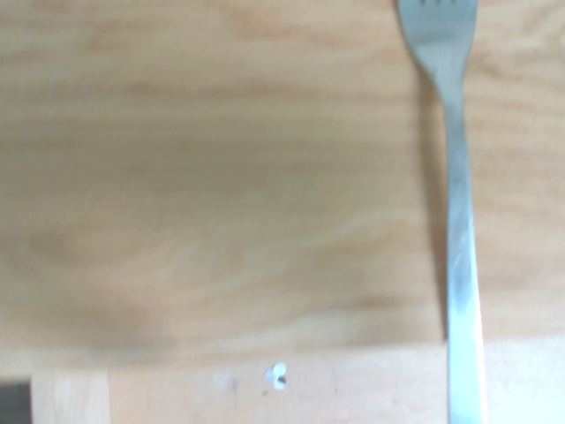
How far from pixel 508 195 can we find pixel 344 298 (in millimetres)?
72

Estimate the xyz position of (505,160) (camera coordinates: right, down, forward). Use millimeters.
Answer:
(83, -20, 201)

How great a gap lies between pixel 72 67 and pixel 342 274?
12.4 cm

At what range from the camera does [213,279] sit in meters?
0.20

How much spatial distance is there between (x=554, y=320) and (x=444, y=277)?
0.04 metres

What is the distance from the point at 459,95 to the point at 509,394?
0.27 meters

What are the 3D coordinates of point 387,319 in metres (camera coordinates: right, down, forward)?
(0.039, 0.039, 0.198)

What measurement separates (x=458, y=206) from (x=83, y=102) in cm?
14.1

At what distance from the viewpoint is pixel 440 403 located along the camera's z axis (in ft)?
1.25

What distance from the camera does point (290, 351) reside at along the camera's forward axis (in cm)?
19.5

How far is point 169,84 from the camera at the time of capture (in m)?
0.20

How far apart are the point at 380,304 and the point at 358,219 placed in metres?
0.03

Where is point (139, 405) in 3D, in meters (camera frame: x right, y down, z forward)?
(-0.101, 0.135, 0.379)

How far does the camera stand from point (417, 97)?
0.20 metres

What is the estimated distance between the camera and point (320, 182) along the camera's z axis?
0.20 m

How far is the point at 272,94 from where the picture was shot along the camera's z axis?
0.20m

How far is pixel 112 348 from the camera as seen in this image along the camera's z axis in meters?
0.19

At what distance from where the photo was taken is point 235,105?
0.20 m
